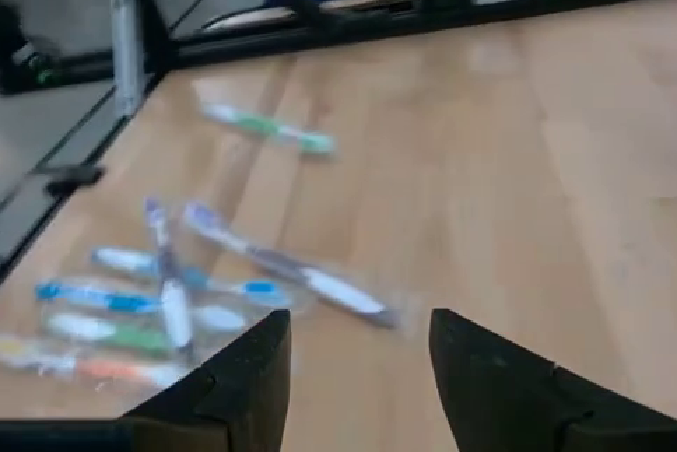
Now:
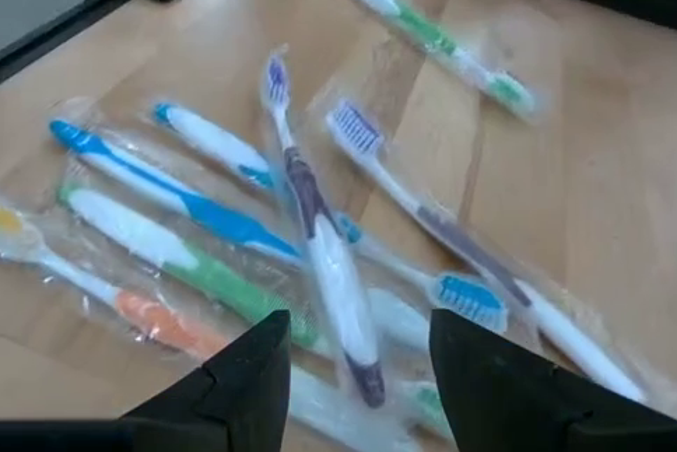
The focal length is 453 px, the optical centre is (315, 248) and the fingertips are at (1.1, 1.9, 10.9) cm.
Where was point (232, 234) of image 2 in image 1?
[130, 308]
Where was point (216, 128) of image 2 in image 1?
[123, 252]
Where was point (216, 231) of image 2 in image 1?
[121, 311]
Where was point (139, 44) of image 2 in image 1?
[79, 219]
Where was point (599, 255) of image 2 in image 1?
[375, 232]
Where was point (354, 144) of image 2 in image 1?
[205, 226]
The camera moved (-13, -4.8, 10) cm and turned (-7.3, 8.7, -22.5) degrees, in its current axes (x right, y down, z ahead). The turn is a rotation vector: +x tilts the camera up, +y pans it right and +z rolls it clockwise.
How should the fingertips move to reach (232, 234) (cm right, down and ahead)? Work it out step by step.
In image 1: (130, 308)
Lens distortion: small
Corrected for the turn = (130, 308) rotated by (7.3, -8.7, 22.5) degrees = (47, 158)
Disparity in x = 47 − 232 = -185 px
Pixels from centre = 47 − 315 = -268 px
Depth = (focal length × move right − pixels from centre × move ahead) ÷ disparity = (453 × (-13) − (-268) × 10) ÷ (-185) = (-5889 − (-2680)) ÷ (-185) = -3209 ÷ (-185) = 17.3 cm
Right of the camera = (x − centre x) × depth ÷ focal length = (232 − 315) × 17.3 ÷ 453 = -3.2 cm
Down from the camera = (y − centre y) × depth ÷ focal length = (234 − 248) × 17.3 ÷ 453 = -0.5 cm
From the fingertips = (right, down, depth) − fingertips = (-3.2, -0.5, 17.3) − (1.1, 1.9, 10.9) = (-4.3, -2.4, 6.4) cm
Between the fingers? no
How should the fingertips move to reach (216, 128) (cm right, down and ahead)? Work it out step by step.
In image 1: (123, 252)
Lens distortion: small
Corrected for the turn = (123, 252) rotated by (7.3, -8.7, 22.5) degrees = (59, 98)
Disparity in x = 59 − 216 = -157 px
Pixels from centre = 59 − 315 = -256 px
Depth = (focal length × move right − pixels from centre × move ahead) ÷ disparity = (453 × (-13) − (-256) × 10) ÷ (-157) = (-5889 − (-2560)) ÷ (-157) = -3329 ÷ (-157) = 21.2 cm
Right of the camera = (x − centre x) × depth ÷ focal length = (216 − 315) × 21.2 ÷ 453 = -4.6 cm
Down from the camera = (y − centre y) × depth ÷ focal length = (128 − 248) × 21.2 ÷ 453 = -5.6 cm
From the fingertips = (right, down, depth) − fingertips = (-4.6, -5.6, 21.2) − (1.1, 1.9, 10.9) = (-5.7, -7.5, 10.3) cm
Between the fingers? no
